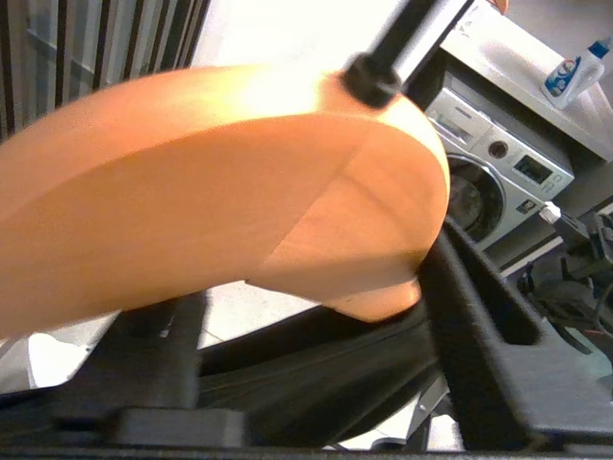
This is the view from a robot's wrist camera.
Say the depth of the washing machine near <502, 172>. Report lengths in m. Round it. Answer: 1.5
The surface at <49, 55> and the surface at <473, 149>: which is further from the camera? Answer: surface at <473, 149>
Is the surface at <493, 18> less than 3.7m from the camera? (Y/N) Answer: Y
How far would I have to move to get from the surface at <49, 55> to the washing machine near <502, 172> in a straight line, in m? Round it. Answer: 1.4
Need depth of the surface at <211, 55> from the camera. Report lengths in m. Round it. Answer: 1.5
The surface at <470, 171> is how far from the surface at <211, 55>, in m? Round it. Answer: 1.0
